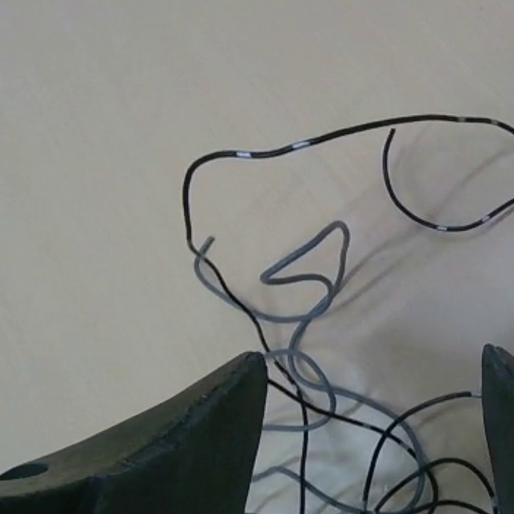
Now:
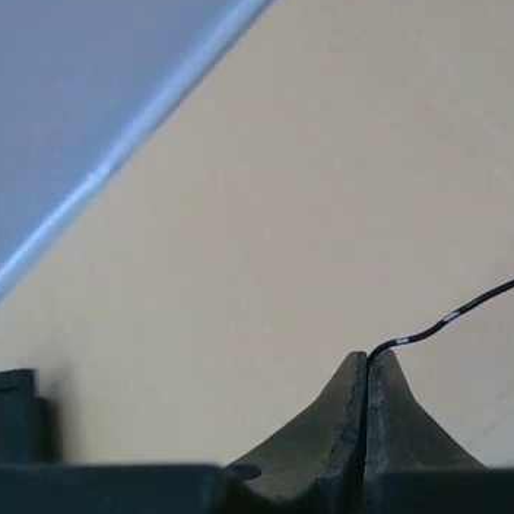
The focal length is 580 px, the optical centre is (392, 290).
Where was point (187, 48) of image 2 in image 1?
out of view
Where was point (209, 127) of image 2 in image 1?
out of view
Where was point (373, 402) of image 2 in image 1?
on the gripper
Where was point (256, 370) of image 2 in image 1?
out of view
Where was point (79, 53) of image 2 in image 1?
out of view
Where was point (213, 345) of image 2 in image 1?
out of view
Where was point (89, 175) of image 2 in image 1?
out of view
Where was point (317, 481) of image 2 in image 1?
on the gripper
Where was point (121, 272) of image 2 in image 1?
out of view
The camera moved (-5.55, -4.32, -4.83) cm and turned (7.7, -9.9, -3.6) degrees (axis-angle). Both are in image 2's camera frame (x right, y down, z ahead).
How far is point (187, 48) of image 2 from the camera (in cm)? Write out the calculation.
Match in image 1: out of view, so can't triangulate
Depth by eye ≈ 45.9 cm
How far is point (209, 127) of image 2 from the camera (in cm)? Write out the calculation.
Match in image 1: out of view, so can't triangulate
Depth by eye ≈ 42.9 cm
